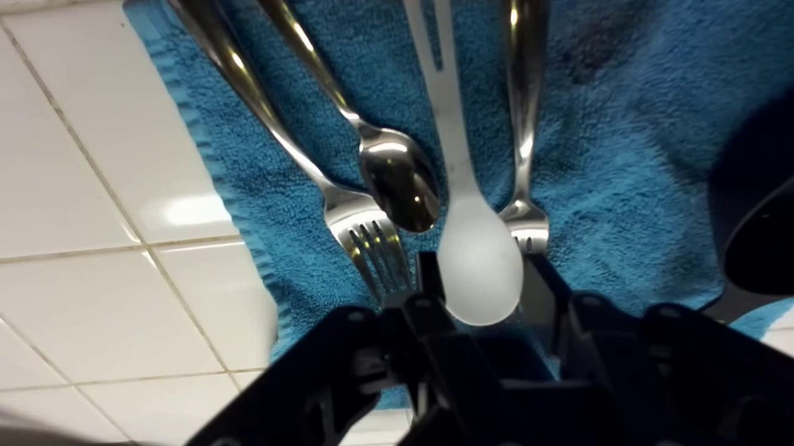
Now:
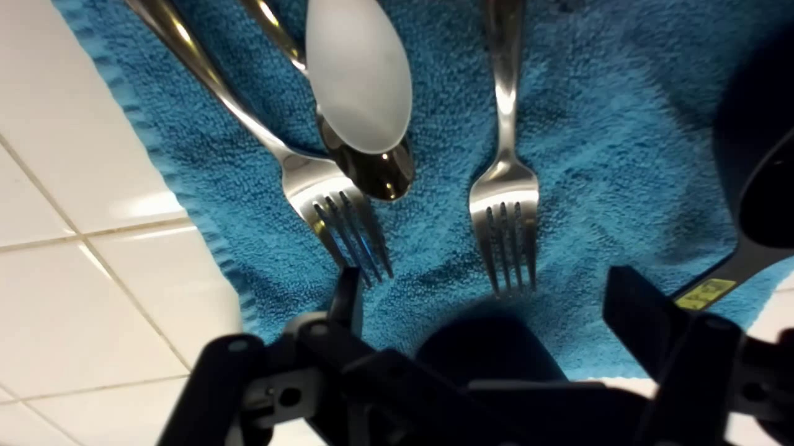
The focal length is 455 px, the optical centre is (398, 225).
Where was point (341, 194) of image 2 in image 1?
[374, 223]
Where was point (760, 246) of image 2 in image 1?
[743, 291]
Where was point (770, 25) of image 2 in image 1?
[758, 100]
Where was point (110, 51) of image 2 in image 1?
[192, 98]
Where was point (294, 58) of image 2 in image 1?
[345, 110]
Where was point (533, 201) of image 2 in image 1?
[543, 238]
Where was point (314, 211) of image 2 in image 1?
[349, 236]
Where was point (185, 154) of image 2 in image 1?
[244, 184]
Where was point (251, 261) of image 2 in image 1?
[289, 275]
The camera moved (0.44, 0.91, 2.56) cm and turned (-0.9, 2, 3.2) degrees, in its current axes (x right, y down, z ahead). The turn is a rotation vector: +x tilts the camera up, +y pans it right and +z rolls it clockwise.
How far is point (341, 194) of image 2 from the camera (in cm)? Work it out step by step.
Match in image 1: (374, 223)
Lens distortion: small
With the camera's turn undone = (374, 223) rotated by (0.9, -2, -3.2) degrees = (358, 218)
Parallax in y = 218 - 194 = 24 px
Pixels from centre = 218 - 225 = -7 px
Depth = (focal length * move down - pixels from centre * move ahead) / parallax = (455 * 0.91 - (-7) * 2.56) / 24 = (414.05 - (-17.92)) / 24 = 431.97 / 24 = 18.0 cm
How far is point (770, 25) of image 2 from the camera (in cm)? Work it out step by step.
Match in image 1: (758, 100)
Lens distortion: small
With the camera's turn undone = (758, 100) rotated by (0.9, -2, -3.2) degrees = (727, 77)
Parallax in y = 77 - 25 = 52 px
Pixels from centre = 77 - 225 = -148 px
Depth = (focal length * move down - pixels from centre * move ahead) / parallax = (455 * 0.91 - (-148) * 2.56) / 52 = (414.05 - (-378.88)) / 52 = 792.93 / 52 = 15.2 cm
